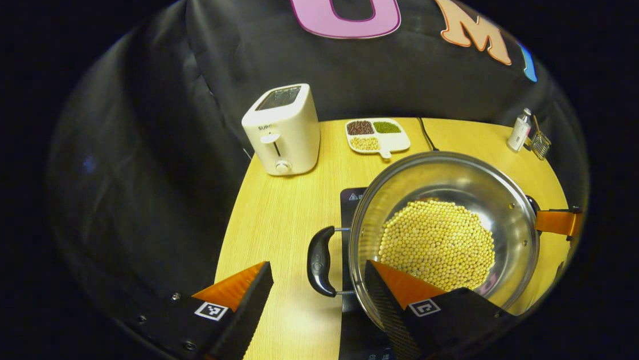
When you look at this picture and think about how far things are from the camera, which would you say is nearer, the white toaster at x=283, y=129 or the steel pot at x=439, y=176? steel pot
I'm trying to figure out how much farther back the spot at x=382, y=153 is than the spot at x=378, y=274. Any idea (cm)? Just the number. 28.5
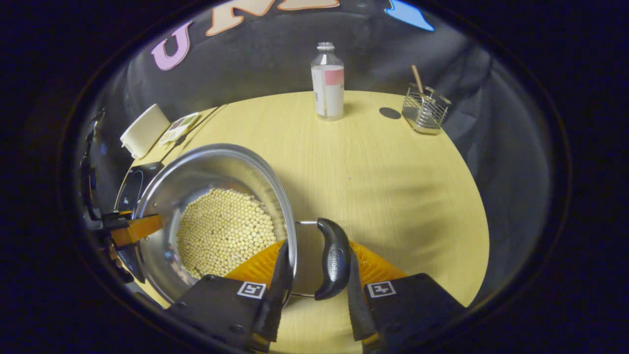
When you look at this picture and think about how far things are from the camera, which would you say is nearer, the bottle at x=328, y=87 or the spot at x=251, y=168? spot at x=251, y=168
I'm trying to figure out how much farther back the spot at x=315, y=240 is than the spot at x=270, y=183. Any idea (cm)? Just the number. 2.6
